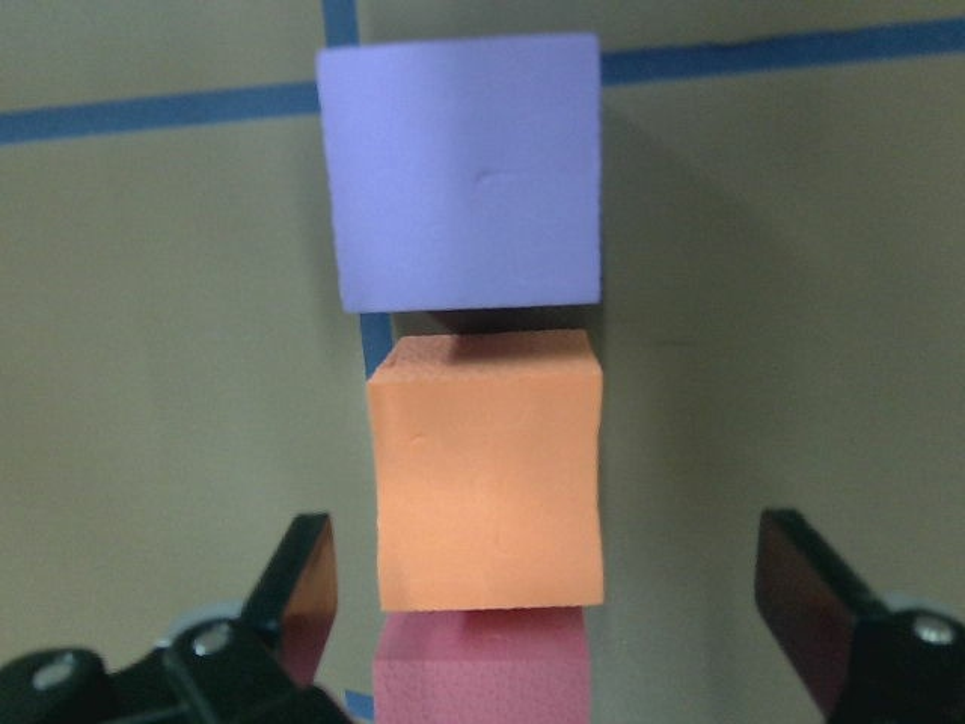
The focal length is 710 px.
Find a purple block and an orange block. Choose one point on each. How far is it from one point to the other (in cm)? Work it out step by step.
Purple block: at (463, 142), depth ≈ 15.4 cm
Orange block: at (484, 418), depth ≈ 17.3 cm
Difference in the image plane ≈ 6.2 cm
Depth difference = 17.3 - 15.4 = 1.9 cm
Distance = sqrt(difference in the image plane^2 + depth difference^2) = sqrt(6.2^2 + 1.9^2) = 6.5 cm
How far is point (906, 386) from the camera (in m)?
0.22
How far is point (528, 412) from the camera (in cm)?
17.2
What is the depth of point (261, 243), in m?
0.22
